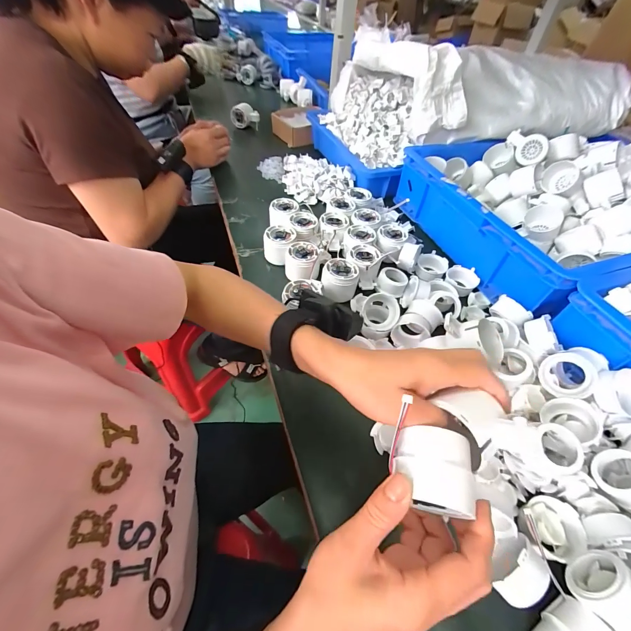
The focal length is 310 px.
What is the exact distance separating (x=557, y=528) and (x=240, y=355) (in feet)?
2.574

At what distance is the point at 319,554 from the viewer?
0.649ft

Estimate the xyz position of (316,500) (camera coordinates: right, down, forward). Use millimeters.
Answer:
(1, 201, 335)

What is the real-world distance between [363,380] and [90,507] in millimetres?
194

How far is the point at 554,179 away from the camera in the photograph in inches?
24.32

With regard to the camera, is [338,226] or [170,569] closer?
[170,569]

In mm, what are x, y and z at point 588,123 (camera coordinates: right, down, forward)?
(606, -425, 683)

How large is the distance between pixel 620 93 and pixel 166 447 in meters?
1.059

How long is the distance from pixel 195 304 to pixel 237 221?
375 millimetres

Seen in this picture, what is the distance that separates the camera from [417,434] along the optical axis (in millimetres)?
216

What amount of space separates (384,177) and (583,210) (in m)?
0.402

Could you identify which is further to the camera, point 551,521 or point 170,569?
point 551,521

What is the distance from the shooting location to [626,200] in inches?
21.40

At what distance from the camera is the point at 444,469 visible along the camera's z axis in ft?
0.650

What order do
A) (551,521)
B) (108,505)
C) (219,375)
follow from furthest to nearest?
1. (219,375)
2. (551,521)
3. (108,505)

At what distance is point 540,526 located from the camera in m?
0.301

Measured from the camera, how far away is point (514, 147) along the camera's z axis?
0.658 metres

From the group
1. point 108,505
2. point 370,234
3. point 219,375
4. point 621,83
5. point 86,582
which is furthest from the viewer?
point 219,375

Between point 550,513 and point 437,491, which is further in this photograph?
point 550,513

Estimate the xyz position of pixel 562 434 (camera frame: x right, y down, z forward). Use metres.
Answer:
(0.257, 0.124, 0.320)

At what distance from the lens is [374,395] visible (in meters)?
0.229

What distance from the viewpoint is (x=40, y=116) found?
0.464 meters

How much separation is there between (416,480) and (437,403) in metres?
0.056
